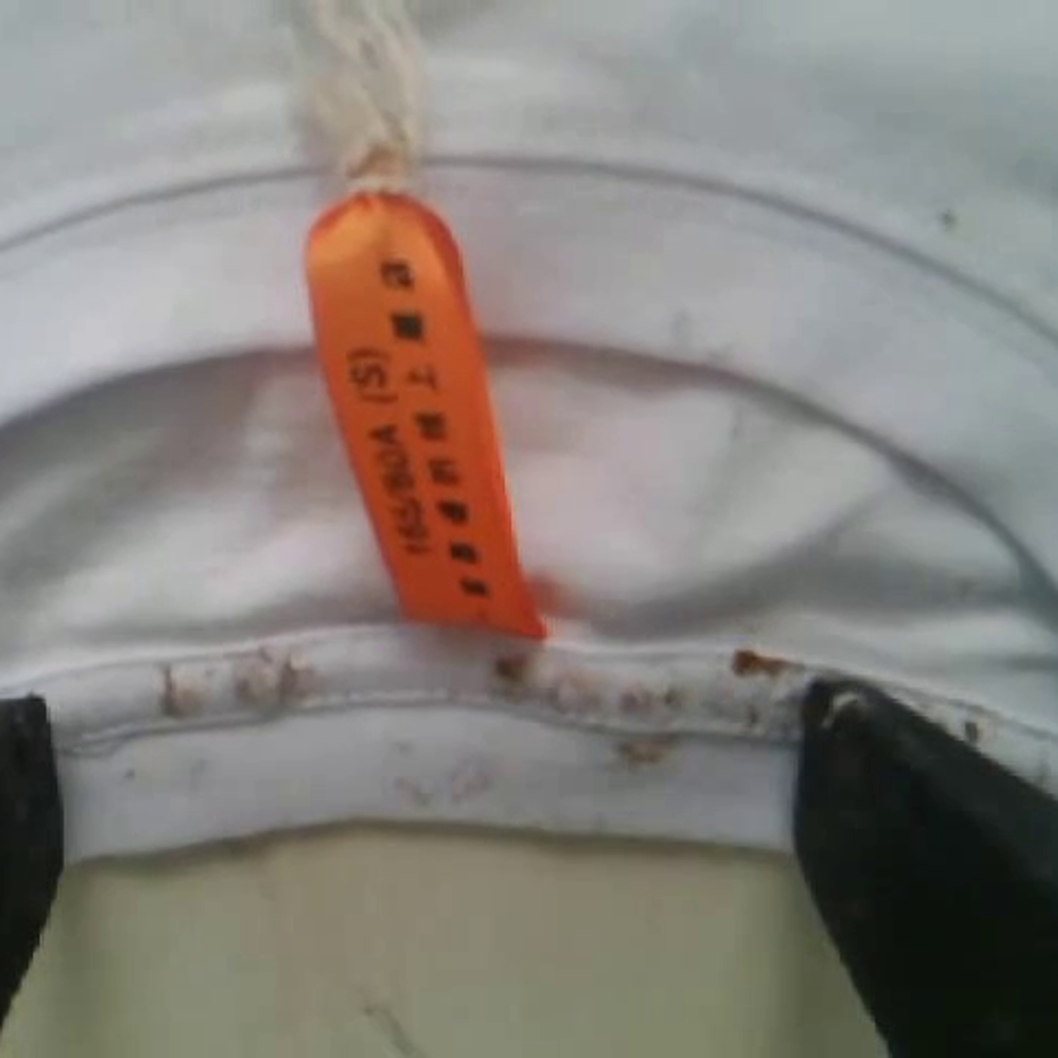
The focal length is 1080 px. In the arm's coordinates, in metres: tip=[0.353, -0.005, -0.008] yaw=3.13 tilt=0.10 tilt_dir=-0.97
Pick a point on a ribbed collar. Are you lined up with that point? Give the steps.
Ribbed collar: at (439, 761)
Spot straight below the gripper: (428, 747)
Offset right in the image ≈ 0.001 m
Offset up in the image ≈ -0.001 m
Image right, in the arm's axes = (cos(yaw), sin(yaw)) = (cos(3.13), sin(3.13)) = (-1.000, 0.012)
Image up, in the arm's axes = (-sin(yaw), cos(yaw)) = (-0.012, -1.000)
Move = offset right · image right + offset up · image up = 0.001 · (-1.000, 0.012) + (-0.001) · (-0.012, -1.000) = (-0.001, 0.001) m
Goal = tip + move = (0.353, -0.005) + (-0.001, 0.001) = (0.352, -0.004) m
Length of the move = √((-0.001)² + 0.001²) = 0.001 m
Lined up (within 0.02 m)? 0.001 < 0.02, so yes
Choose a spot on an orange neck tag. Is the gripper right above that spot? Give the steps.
Orange neck tag: at (417, 422)
Spot straight below the gripper: (428, 747)
Offset right in the image ≈ 0.000 m
Offset up in the image ≈ 0.042 m
Image right, in the arm's axes = (cos(yaw), sin(yaw)) = (cos(3.13), sin(3.13)) = (-1.000, 0.012)
Image up, in the arm's axes = (-sin(yaw), cos(yaw)) = (-0.012, -1.000)
Move = offset right · image right + offset up · image up = 0.000 · (-1.000, 0.012) + 0.042 · (-0.012, -1.000) = (-0.001, -0.042) m
Goal = tip + move = (0.353, -0.005) + (-0.001, -0.042) = (0.352, -0.047) m
Length of the move = √((-0.001)² + (-0.042)²) = 0.042 m
Lined up (within 0.02 m)? 0.042 ≥ 0.02, so no
